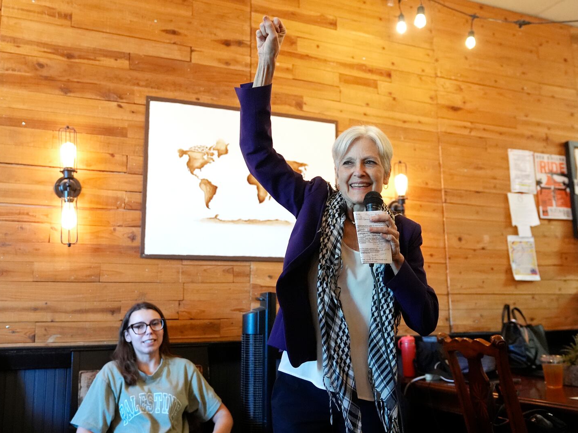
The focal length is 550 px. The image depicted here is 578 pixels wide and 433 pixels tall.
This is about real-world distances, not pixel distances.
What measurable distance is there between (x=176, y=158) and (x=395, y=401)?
2.25 meters

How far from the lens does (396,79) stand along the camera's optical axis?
395 cm

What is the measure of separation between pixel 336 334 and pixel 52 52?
2.57 m

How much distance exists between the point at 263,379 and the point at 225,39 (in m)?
2.08

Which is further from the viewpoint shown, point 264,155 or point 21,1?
point 21,1

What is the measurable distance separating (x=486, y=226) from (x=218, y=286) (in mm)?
2085

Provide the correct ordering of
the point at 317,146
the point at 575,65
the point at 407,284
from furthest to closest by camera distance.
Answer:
the point at 575,65
the point at 317,146
the point at 407,284

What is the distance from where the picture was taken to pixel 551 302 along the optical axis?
414cm

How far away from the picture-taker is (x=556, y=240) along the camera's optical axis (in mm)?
4244

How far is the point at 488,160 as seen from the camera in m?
4.17

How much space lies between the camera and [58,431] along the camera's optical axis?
2.77 metres

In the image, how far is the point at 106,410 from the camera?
7.97 feet

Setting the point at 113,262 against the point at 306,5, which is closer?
the point at 113,262

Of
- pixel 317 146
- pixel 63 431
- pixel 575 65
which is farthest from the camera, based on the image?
pixel 575 65

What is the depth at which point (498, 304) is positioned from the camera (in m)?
3.96

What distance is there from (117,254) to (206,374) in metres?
0.82

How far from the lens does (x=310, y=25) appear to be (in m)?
3.74

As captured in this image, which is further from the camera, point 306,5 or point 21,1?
point 306,5

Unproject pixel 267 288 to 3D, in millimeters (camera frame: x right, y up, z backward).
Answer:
(-131, -437, -3334)

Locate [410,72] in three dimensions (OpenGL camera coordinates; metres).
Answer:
(0.89, 1.06, -4.01)

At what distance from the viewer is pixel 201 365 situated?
297 centimetres

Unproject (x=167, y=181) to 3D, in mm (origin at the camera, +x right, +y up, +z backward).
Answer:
(-708, 206, -3195)

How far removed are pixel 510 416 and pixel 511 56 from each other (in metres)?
3.36
